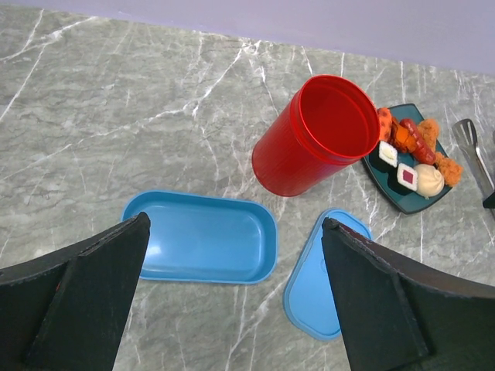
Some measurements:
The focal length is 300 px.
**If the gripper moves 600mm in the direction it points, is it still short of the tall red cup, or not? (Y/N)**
N

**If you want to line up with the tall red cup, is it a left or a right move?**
right

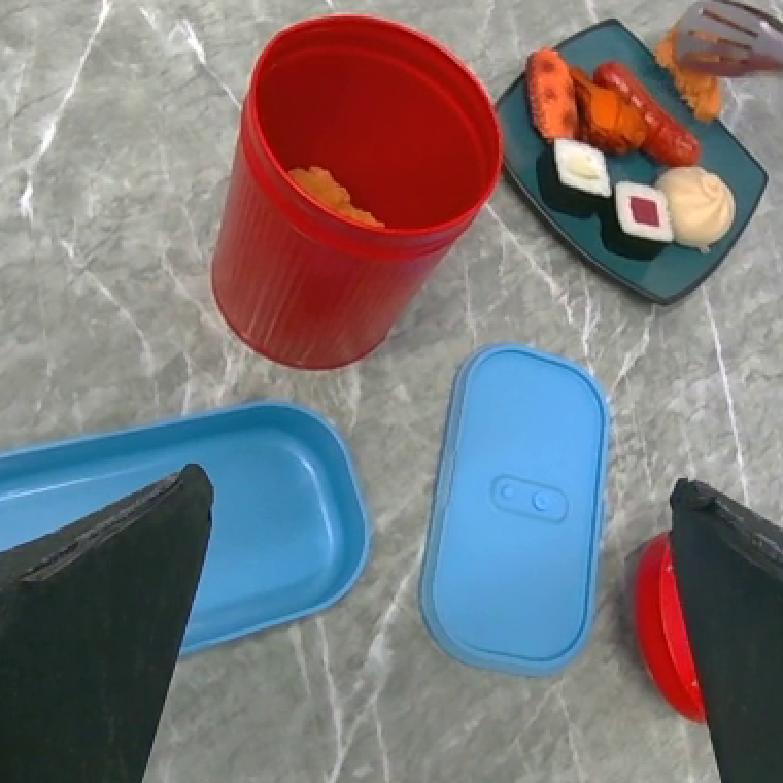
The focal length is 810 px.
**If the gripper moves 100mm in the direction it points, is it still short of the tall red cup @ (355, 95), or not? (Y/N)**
Y

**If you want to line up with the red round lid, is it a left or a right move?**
right

